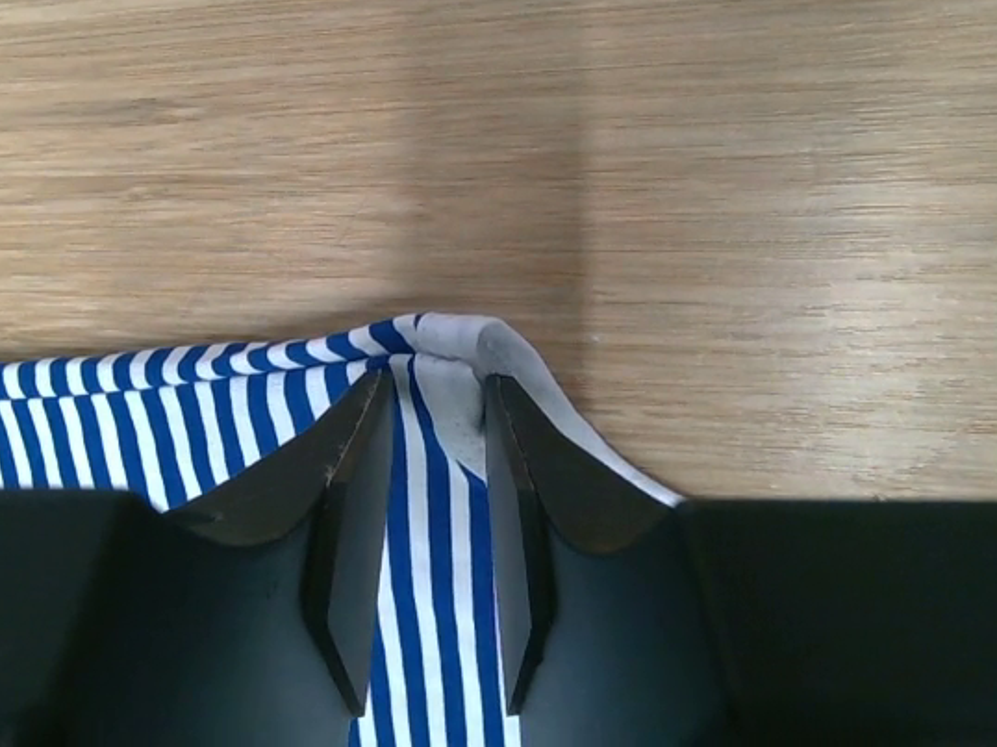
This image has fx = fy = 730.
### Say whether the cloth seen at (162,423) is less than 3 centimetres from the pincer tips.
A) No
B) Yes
A

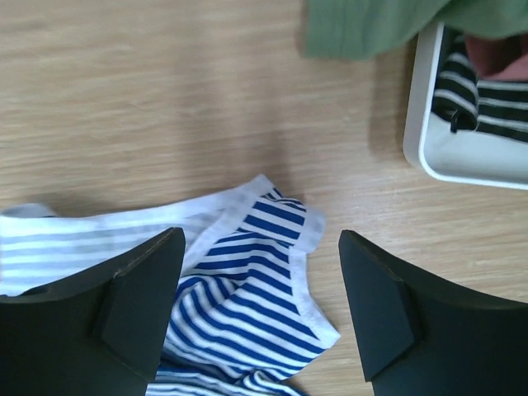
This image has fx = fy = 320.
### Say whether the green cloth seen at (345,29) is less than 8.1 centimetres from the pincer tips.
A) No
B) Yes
A

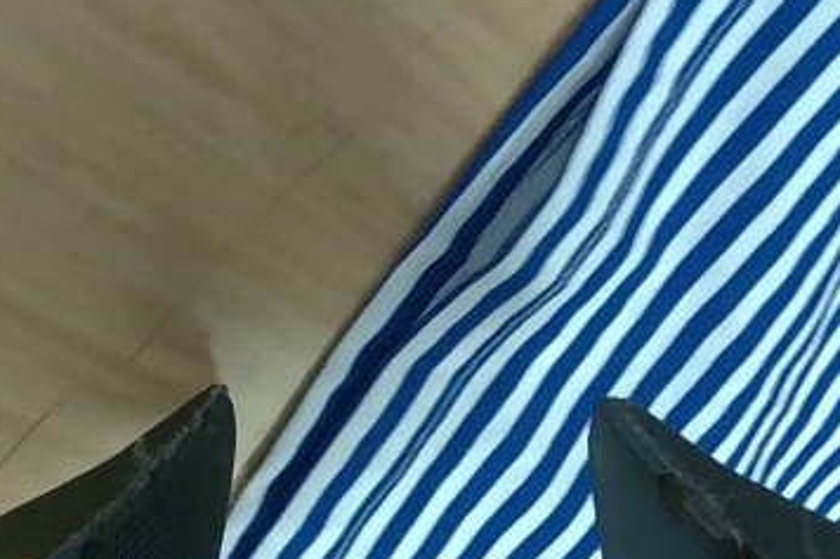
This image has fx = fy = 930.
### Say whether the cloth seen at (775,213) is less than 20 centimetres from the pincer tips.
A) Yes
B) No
A

